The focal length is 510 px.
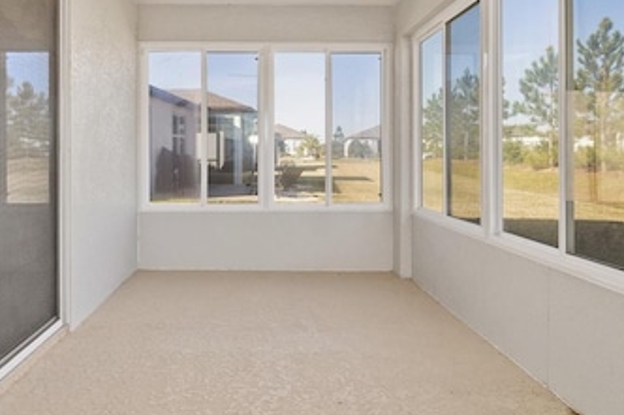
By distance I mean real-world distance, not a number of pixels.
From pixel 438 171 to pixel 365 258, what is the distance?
4.51 ft

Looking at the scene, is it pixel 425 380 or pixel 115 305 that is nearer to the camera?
pixel 425 380

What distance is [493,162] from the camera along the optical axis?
3.45 meters

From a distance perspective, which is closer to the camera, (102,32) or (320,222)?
(102,32)

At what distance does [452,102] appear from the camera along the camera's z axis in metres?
4.21

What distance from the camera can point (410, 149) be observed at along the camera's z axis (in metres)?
5.09

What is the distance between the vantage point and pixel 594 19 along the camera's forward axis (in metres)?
2.48

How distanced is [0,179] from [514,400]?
111 inches

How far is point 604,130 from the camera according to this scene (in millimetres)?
2461

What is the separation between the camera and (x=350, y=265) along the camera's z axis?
17.9ft

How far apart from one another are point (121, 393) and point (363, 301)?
7.46 feet

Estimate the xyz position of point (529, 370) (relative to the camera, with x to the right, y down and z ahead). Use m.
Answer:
(1.18, 0.88, 2.98)

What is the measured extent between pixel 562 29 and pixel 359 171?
2947mm

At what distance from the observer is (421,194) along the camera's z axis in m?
4.99

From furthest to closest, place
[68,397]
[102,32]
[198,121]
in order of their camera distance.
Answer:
[198,121]
[102,32]
[68,397]

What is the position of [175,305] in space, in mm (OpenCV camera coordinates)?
(-1105, 770, 4080)

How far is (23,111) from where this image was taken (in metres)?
2.76

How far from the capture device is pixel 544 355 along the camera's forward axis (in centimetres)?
283

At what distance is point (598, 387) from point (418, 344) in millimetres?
1138

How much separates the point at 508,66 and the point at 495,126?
0.40m

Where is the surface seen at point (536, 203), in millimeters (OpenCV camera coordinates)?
(1270, -36, 3024)

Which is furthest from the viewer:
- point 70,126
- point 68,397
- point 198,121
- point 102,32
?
point 198,121

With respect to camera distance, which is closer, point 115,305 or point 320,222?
point 115,305
